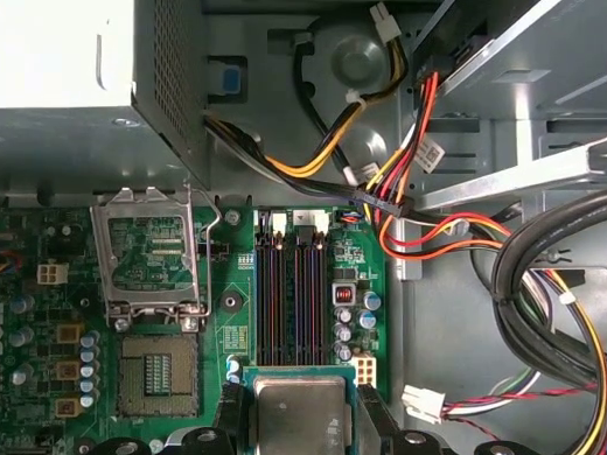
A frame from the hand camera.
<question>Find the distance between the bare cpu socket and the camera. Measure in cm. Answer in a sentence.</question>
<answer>The bare cpu socket lies at roughly 23.5 cm from the camera.</answer>
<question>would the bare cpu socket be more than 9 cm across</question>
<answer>No</answer>
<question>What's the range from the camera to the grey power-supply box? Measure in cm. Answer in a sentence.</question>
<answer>The camera is separated from the grey power-supply box by 10.0 cm.</answer>
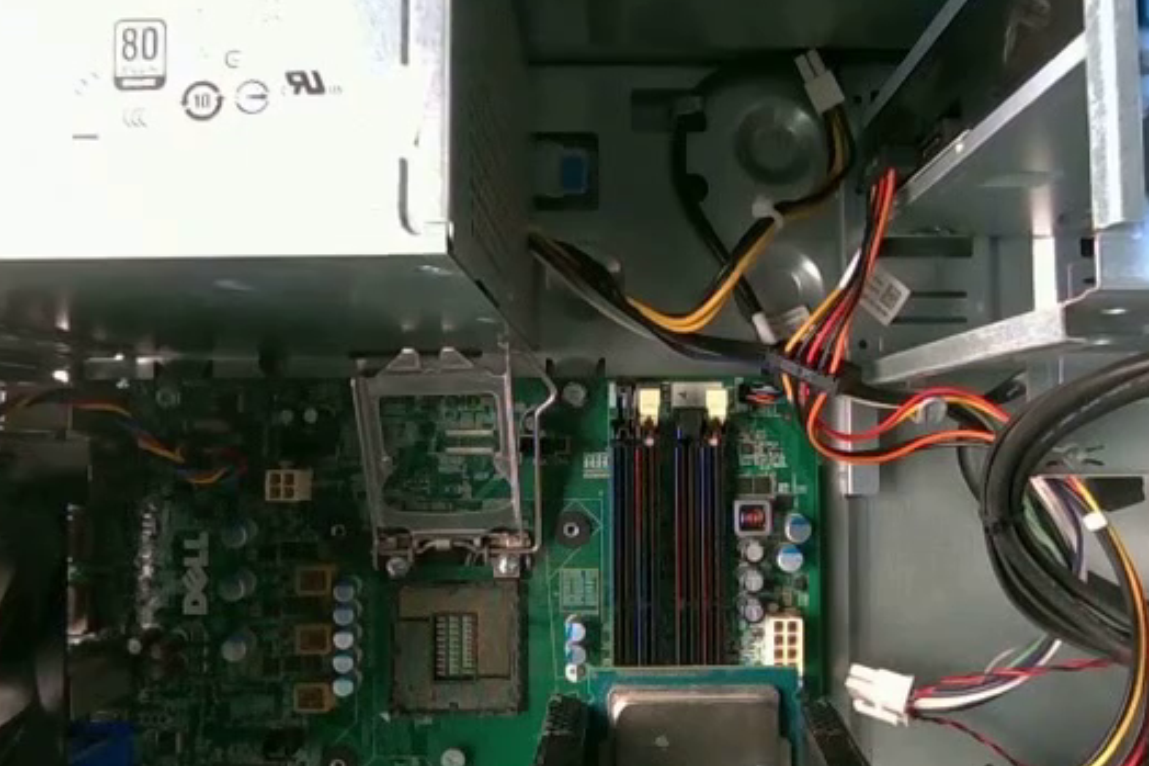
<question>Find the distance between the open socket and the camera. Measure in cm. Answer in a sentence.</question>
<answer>The open socket lies at roughly 27.6 cm from the camera.</answer>
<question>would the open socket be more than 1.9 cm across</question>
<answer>Yes</answer>
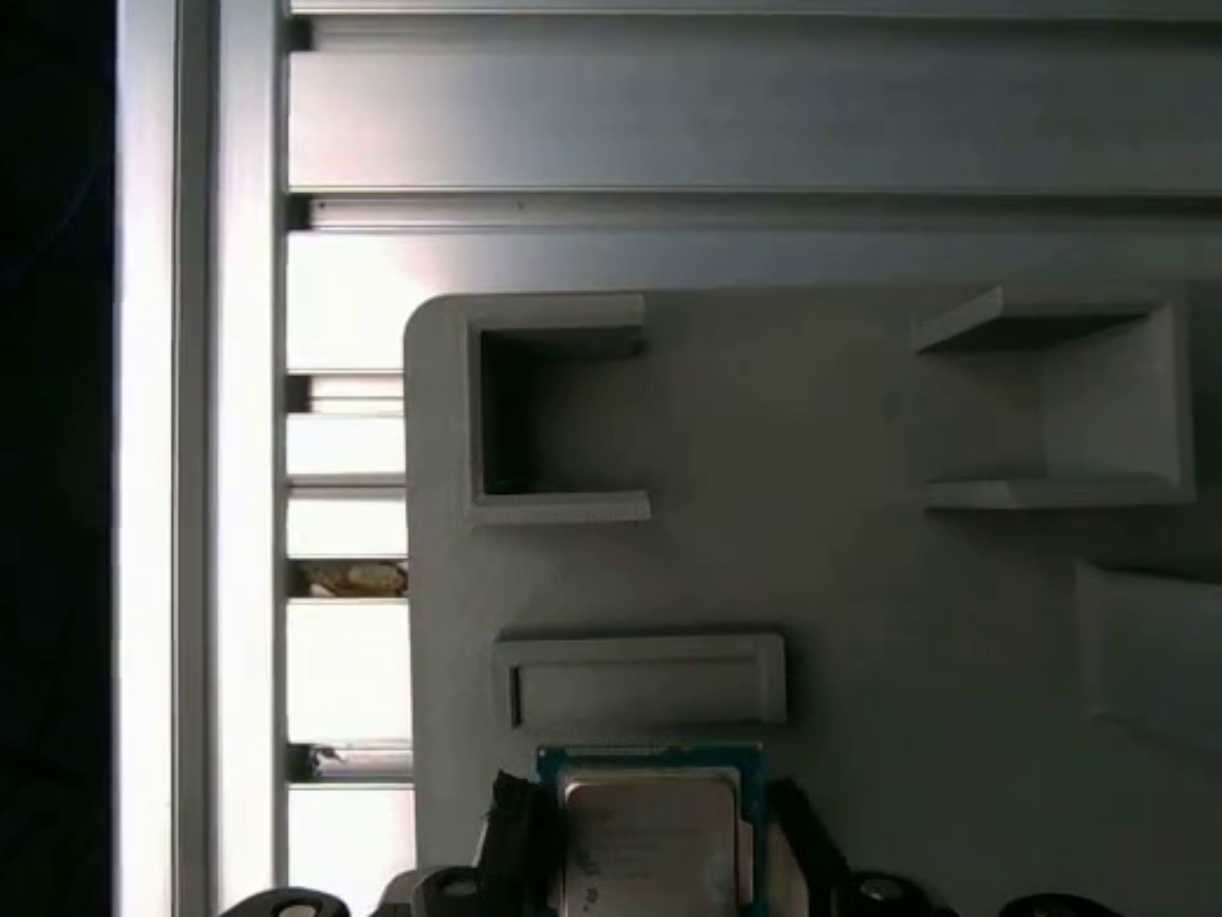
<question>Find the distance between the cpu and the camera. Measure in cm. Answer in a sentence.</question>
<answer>The cpu lies at roughly 14.2 cm from the camera.</answer>
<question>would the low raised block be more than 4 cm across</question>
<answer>No</answer>
